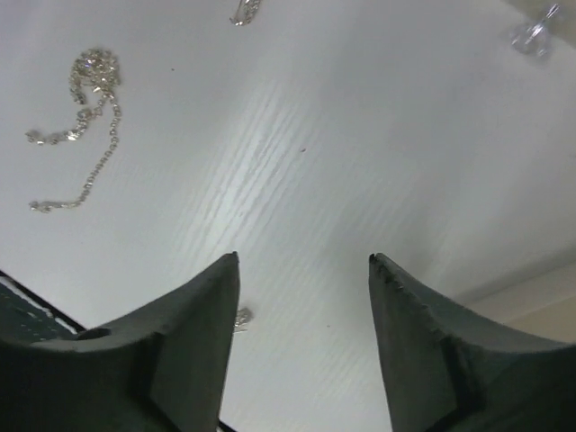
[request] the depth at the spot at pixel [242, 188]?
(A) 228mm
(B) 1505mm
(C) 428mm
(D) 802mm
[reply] A
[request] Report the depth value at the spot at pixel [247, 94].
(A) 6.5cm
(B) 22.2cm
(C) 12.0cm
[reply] B
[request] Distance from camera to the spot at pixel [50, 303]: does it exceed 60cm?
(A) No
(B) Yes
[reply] A
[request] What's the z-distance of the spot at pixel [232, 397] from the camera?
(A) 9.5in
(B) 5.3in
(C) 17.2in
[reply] A
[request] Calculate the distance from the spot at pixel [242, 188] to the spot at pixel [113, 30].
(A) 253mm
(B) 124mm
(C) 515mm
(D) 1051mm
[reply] B
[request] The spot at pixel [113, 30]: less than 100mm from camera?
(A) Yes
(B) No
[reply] B
